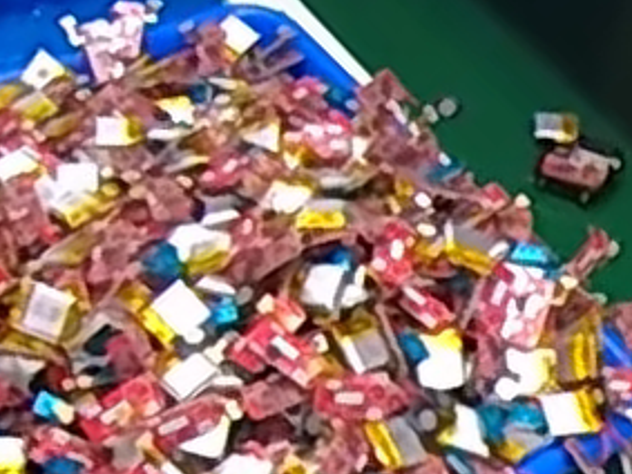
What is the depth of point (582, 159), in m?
0.705
